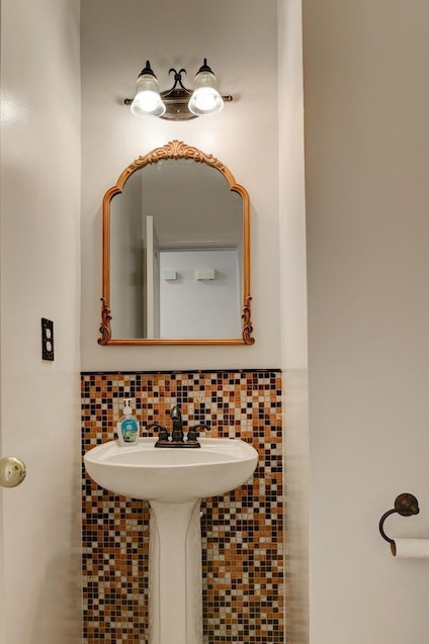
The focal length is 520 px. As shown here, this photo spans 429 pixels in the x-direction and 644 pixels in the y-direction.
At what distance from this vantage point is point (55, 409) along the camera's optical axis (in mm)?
1750

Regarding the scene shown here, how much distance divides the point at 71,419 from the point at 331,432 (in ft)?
3.33

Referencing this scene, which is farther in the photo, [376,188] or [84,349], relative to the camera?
[84,349]

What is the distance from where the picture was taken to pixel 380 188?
151 cm

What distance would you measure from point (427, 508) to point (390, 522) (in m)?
0.11

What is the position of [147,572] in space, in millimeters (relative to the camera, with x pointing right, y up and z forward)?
(-272, -1017, 2003)

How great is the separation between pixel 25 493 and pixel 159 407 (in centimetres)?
71

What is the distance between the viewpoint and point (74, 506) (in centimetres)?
195

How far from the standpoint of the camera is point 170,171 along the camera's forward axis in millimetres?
2214

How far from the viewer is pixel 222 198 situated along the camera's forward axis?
7.21 feet

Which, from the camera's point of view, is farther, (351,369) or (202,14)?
(202,14)

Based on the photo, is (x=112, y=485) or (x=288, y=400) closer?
(x=112, y=485)

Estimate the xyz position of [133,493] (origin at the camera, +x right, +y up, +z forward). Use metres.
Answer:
(-0.25, -0.54, 1.57)

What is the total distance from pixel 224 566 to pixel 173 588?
0.36 meters

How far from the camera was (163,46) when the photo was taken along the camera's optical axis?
89.7 inches

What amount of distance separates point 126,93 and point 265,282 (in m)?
0.96

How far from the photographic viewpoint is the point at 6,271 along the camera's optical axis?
55.4 inches

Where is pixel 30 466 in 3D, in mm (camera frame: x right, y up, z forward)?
(-554, -437, 1514)

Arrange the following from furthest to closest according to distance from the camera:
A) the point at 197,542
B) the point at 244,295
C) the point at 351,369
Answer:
the point at 244,295
the point at 197,542
the point at 351,369

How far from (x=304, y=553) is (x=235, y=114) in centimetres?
169

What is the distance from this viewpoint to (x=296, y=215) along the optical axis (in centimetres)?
170

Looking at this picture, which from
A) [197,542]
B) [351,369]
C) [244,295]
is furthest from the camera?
[244,295]

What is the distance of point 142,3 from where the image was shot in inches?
90.6
